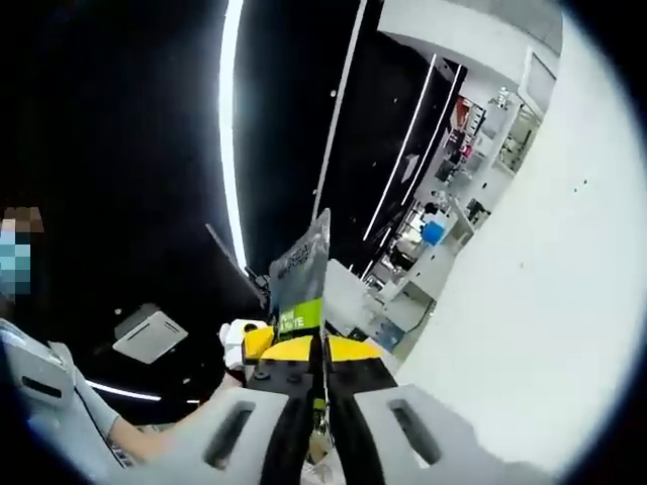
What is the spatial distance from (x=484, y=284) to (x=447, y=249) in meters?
2.18

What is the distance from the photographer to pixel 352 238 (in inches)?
208.12

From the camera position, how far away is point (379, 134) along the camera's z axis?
11.291 ft

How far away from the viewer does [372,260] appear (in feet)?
19.07

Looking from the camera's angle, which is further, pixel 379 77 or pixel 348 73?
pixel 379 77

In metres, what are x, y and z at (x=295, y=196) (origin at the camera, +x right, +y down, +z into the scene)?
(-0.377, -0.658, 3.035)

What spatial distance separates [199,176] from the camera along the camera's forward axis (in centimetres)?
171.9

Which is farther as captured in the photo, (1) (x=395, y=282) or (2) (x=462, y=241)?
(1) (x=395, y=282)

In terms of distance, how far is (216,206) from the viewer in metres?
2.06

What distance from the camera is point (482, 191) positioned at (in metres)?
1.64

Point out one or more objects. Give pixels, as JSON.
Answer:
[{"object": "white wall", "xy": [546, 303]}, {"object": "flat sachet", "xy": [300, 278]}]

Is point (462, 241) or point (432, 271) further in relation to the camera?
point (432, 271)

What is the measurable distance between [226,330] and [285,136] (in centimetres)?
236.4

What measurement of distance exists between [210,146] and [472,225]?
2.48 m

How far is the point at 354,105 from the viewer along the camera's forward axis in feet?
8.58

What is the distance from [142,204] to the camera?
1420 mm

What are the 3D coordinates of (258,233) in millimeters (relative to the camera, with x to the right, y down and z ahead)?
(-921, -114, 3006)

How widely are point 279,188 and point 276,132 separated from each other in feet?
2.61
